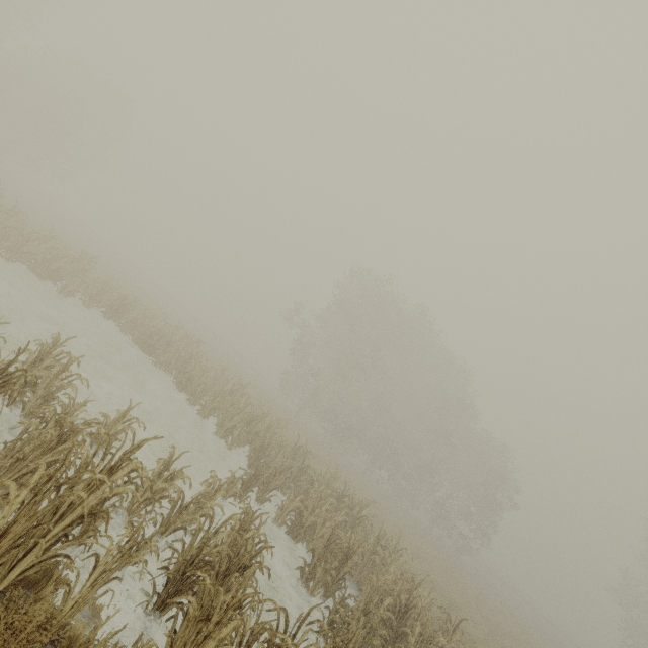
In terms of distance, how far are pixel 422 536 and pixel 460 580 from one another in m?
4.39

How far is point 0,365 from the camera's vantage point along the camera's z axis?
17.1ft

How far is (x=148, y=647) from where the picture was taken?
332 cm

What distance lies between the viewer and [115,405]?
10703 mm

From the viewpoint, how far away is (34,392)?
255 inches

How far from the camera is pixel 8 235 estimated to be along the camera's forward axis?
14.2 metres

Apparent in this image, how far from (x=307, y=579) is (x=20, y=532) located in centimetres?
751

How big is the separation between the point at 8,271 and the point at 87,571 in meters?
14.1

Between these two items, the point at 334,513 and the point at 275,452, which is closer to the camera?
the point at 334,513

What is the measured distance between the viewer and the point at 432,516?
30.8 m

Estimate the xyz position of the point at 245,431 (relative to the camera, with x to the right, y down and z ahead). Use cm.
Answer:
(-343, 471, 1415)

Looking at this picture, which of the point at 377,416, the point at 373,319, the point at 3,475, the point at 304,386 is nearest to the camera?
the point at 3,475

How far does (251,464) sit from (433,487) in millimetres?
24910

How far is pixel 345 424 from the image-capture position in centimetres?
2983

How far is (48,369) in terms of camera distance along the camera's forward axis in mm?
7164

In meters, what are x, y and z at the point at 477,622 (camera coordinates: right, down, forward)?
(7.48, 14.55, 15.80)

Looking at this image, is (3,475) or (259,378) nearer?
(3,475)

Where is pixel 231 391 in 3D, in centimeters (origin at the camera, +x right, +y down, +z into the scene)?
(-478, 347, 1670)

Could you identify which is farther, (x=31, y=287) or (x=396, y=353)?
(x=396, y=353)

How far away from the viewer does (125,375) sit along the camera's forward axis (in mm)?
13570

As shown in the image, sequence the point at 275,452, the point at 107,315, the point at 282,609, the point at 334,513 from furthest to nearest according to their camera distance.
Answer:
the point at 107,315, the point at 275,452, the point at 334,513, the point at 282,609
